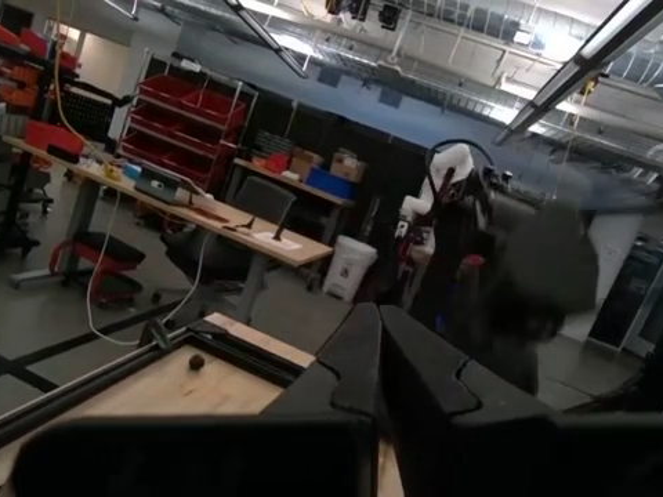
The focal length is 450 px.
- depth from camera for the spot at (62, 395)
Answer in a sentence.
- The spot at (62, 395) lies at roughly 0.56 meters from the camera.
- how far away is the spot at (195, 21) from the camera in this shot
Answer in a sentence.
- Relative to the camera, the spot at (195, 21) sits at a depth of 5.36 meters.
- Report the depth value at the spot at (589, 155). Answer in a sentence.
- The spot at (589, 155) has a depth from the camera of 4.81 meters.
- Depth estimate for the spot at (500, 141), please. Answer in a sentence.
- The z-distance from the camera to the spot at (500, 141) is 4.94 meters.
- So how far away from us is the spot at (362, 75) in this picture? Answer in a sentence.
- The spot at (362, 75) appears at a camera distance of 5.10 meters.
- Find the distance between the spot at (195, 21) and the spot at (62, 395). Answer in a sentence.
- A straight line from the spot at (195, 21) to the spot at (62, 395) would be 5.76 meters long.
